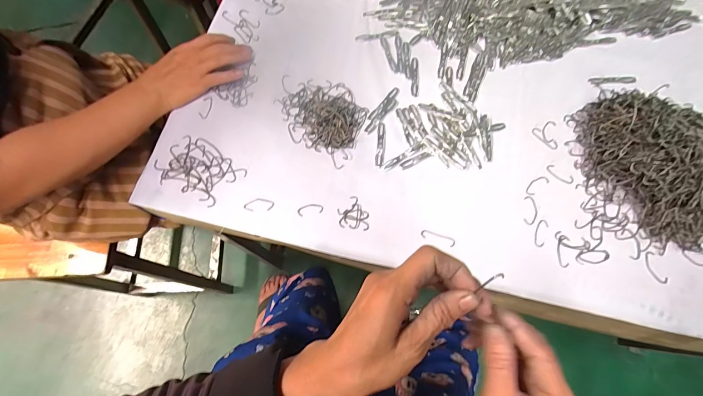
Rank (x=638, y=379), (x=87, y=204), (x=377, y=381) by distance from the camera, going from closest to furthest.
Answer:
(x=377, y=381)
(x=87, y=204)
(x=638, y=379)

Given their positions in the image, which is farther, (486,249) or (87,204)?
(87,204)

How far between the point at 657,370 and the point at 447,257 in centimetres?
133.4

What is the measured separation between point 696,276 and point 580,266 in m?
0.137

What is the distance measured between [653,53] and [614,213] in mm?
290

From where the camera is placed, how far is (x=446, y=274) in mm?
221

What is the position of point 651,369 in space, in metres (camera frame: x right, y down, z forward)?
(0.950, 0.542, 1.065)

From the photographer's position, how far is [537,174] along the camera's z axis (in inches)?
17.90

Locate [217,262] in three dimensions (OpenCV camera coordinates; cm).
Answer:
(-42.1, 20.4, 105.8)

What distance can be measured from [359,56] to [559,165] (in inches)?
12.96

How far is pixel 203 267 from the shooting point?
46.68 inches

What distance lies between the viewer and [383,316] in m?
0.207

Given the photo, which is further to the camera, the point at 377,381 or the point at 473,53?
the point at 473,53

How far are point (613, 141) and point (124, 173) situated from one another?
0.697 metres

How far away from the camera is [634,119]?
411 millimetres

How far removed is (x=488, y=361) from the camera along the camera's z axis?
0.796ft

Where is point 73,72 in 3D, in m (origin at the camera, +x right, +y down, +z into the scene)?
(-0.408, -0.185, 0.493)

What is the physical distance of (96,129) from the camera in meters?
0.409

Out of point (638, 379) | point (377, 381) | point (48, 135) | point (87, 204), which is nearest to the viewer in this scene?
point (377, 381)

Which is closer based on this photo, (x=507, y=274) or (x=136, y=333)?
(x=507, y=274)

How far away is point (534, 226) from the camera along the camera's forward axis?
0.432 meters

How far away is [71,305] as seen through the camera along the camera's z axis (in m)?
1.141

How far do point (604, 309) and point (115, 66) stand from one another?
0.860 m
